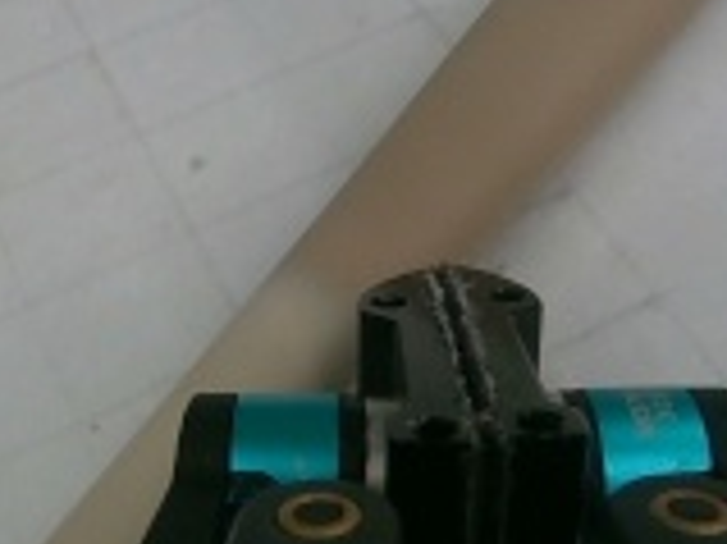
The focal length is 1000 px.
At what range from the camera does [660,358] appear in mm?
122

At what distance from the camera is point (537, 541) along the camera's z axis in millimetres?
72

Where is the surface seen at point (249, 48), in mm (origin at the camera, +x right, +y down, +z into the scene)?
(-17, -34, 153)

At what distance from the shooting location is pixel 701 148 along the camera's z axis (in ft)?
0.458

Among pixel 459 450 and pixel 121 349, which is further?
pixel 121 349

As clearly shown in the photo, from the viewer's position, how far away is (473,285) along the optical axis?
9.3 cm

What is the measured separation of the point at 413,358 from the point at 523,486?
16mm

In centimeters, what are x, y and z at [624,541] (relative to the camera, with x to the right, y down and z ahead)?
(1.7, 1.8, 6.5)

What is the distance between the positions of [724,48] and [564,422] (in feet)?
0.317

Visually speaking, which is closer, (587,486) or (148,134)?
(587,486)

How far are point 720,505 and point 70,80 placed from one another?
0.117m

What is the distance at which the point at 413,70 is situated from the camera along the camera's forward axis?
149 mm

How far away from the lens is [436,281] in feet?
0.313

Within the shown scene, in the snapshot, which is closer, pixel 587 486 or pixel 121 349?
pixel 587 486

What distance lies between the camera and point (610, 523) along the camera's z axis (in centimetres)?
6.7

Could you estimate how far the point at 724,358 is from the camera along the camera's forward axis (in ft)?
0.399

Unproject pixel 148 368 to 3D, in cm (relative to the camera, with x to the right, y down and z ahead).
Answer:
(-2.7, 1.2, 12.4)

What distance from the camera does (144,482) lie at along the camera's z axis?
9.5 cm

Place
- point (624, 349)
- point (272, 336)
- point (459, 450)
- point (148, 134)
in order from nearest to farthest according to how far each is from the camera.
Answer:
1. point (459, 450)
2. point (272, 336)
3. point (624, 349)
4. point (148, 134)

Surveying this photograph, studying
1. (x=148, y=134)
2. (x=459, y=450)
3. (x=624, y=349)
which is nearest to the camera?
(x=459, y=450)

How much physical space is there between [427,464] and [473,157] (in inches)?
2.03

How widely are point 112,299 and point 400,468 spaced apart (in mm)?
68
